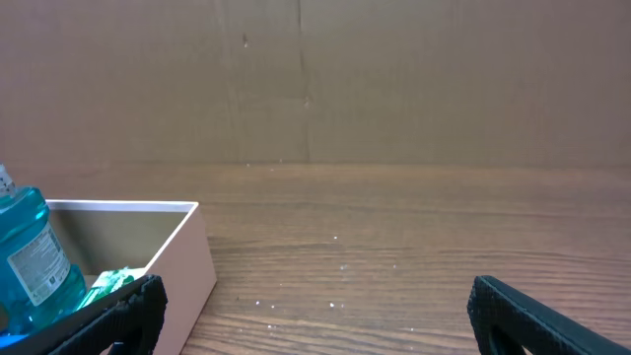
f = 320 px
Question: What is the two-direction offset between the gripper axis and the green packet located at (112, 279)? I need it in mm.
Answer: Left: 204 mm, down: 158 mm.

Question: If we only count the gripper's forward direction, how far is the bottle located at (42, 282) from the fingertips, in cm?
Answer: 15 cm.

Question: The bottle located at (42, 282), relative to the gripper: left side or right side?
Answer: Left.

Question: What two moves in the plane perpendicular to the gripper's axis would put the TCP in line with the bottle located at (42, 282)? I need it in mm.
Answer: Left: 244 mm, down: 135 mm.

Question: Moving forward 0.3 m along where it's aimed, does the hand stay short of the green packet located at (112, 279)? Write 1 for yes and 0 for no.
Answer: 0

